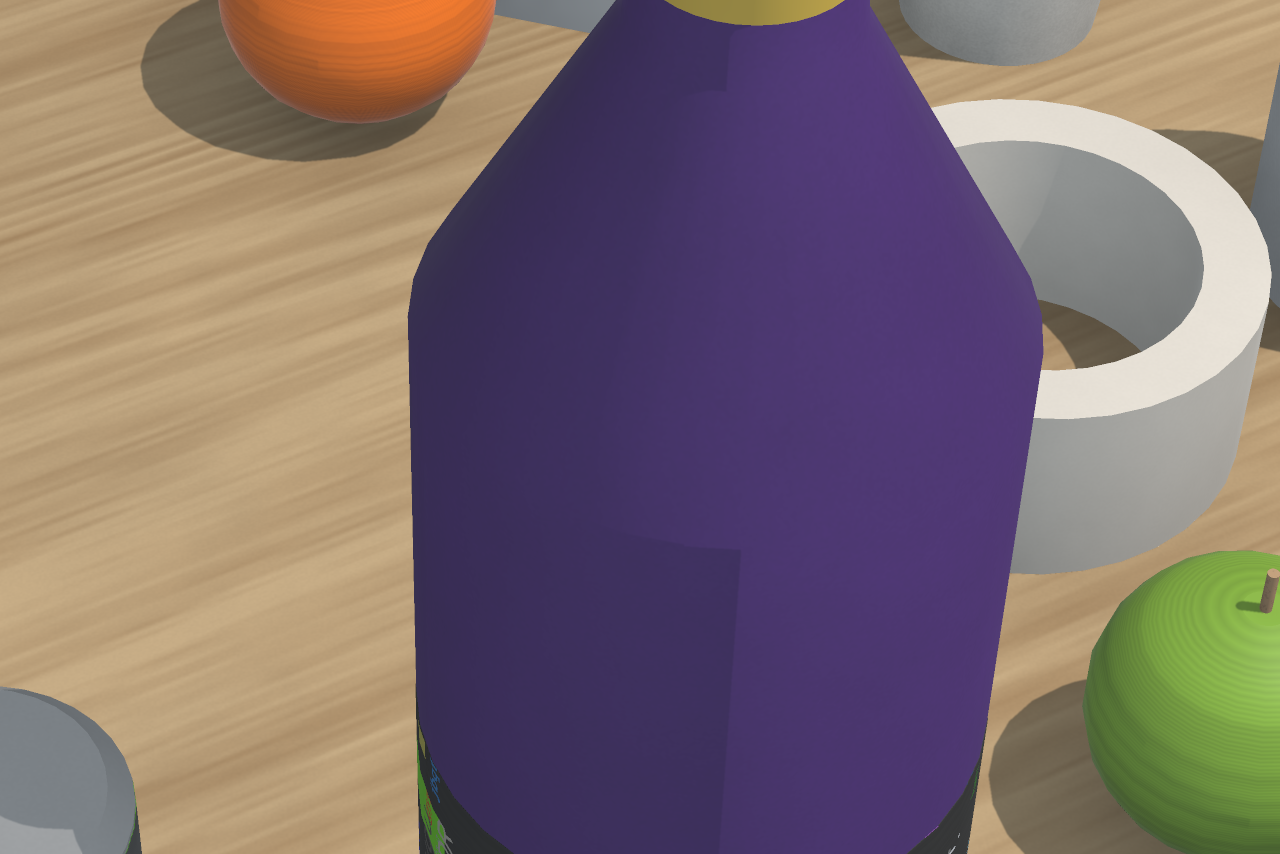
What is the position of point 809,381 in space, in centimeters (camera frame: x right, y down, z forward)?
(2.2, -0.6, 44.8)

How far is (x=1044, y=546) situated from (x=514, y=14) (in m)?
0.227

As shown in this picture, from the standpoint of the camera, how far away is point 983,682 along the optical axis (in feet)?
1.676

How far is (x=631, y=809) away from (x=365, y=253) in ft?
1.191

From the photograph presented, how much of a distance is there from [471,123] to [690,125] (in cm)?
43.9

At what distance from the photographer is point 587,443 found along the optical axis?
0.453 meters

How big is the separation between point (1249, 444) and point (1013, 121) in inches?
3.61

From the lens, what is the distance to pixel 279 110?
874mm

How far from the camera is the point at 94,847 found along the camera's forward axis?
540 millimetres

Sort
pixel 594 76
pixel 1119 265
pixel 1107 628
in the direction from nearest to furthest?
pixel 594 76 < pixel 1107 628 < pixel 1119 265

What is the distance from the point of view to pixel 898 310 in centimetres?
45.1

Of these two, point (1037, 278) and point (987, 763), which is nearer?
point (987, 763)

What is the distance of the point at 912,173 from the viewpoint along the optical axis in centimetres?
45.1

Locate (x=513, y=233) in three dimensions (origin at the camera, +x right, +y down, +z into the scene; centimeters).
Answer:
(-1.7, -2.5, 45.9)

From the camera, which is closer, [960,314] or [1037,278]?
[960,314]

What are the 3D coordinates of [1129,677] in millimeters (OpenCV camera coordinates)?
(96, 49, 687)

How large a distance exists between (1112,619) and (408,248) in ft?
0.717

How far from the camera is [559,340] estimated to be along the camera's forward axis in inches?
17.81

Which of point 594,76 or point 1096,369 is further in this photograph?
point 1096,369

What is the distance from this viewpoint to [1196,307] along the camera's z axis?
76.1 centimetres

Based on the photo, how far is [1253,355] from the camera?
0.765 meters

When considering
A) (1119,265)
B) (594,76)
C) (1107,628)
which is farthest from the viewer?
(1119,265)

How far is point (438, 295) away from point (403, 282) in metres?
0.358
